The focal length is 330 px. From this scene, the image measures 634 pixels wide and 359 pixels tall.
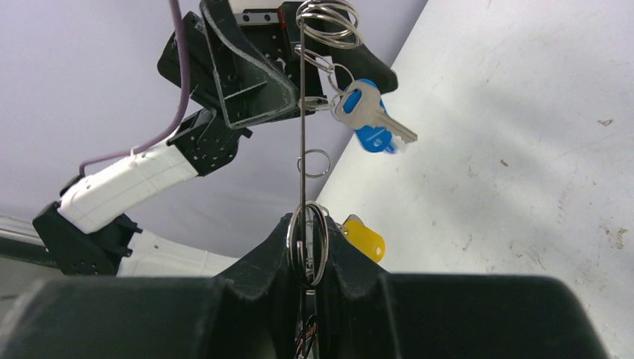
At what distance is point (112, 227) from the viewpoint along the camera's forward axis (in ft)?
1.474

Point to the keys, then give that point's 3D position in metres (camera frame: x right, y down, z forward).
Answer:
(359,106), at (0.035, -0.057, 0.255)

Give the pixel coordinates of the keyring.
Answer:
(305,175)

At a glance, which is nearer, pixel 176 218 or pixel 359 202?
pixel 359 202

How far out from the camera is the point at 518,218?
1.011 feet

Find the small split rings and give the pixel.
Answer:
(327, 15)

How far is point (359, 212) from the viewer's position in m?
0.590

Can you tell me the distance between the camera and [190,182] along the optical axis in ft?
2.495

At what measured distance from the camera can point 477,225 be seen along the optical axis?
13.75 inches

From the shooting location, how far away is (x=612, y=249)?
9.23 inches

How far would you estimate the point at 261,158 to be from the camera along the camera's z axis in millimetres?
755

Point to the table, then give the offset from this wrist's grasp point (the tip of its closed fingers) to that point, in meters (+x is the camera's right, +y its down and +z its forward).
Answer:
[523,149], offset (0.216, -0.048, 0.179)

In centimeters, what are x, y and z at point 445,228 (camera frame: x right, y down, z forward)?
(15.8, 5.9, 38.8)

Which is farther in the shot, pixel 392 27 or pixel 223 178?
pixel 223 178

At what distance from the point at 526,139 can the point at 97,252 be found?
532mm

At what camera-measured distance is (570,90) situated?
0.303 metres

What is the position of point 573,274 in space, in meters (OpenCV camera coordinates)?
(0.203, 0.075, 0.251)

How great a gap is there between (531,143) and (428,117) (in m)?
0.187

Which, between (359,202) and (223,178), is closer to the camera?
(359,202)

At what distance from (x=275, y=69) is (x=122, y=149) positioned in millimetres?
601

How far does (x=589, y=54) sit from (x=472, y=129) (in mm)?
132

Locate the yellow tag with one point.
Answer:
(364, 238)
